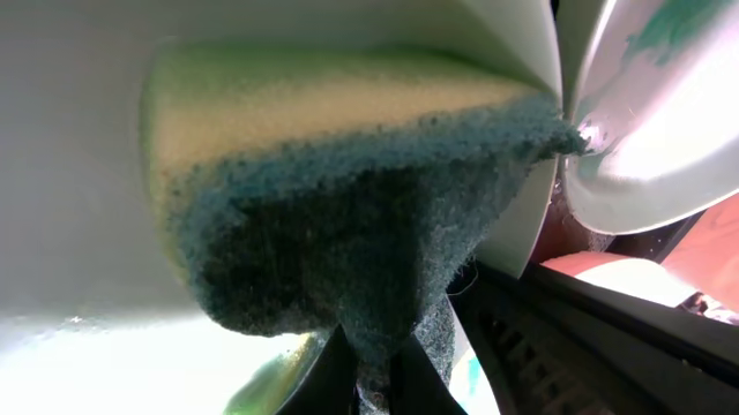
Tell me how far into the scene the sponge seen at (348, 196) sits, measured from the camera.
Approximately 61 mm.

Can you tell how far the spot at (489, 142) is from the camera?
Approximately 62 mm.

Distance of the spot at (536, 80) from the lens?
Approximately 67 mm.

So how far away from us is the spot at (355, 315) in this picture?
Approximately 74 mm.

Any idea how far the spot at (258, 265) is from the sponge seen at (348, 196)?
Approximately 21 mm.

Depth to the spot at (385, 262), please.
Approximately 69 mm.

Find the distance between the spot at (378, 62) and the camera.
Approximately 64 mm.

